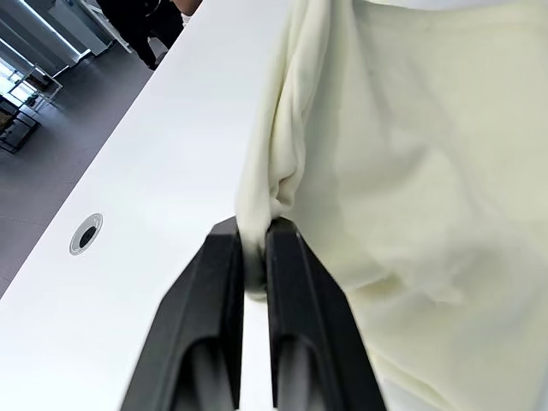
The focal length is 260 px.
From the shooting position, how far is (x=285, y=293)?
0.061 meters

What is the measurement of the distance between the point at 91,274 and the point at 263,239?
1.048 ft

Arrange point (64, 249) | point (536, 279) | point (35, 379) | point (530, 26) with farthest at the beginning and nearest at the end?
point (64, 249) > point (35, 379) > point (530, 26) > point (536, 279)

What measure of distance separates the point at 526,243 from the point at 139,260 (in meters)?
0.308

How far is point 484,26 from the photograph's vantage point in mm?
185

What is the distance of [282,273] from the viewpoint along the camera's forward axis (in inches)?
2.52

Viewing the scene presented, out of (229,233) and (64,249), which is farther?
(64,249)

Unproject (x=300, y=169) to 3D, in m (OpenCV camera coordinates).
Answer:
(0.010, -0.017, 0.093)

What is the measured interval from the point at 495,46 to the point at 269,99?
0.631 feet

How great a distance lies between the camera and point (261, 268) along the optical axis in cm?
7.9

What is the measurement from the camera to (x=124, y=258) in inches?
11.63

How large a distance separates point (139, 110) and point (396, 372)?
0.595 metres

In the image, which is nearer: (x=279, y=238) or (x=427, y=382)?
(x=279, y=238)

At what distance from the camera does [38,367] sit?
267mm

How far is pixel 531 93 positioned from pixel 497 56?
0.042m

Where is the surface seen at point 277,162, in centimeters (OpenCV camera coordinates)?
(0.2, -1.9, 8.9)

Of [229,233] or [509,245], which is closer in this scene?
[229,233]

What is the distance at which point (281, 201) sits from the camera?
9.3 cm

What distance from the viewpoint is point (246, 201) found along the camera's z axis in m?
0.082

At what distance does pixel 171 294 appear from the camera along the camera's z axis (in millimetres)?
63

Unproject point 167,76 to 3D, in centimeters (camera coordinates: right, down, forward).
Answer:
(-22.6, -30.0, 55.6)

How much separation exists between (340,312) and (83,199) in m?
0.497

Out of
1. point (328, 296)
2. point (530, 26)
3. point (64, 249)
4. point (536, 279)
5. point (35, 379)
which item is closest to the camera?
point (328, 296)
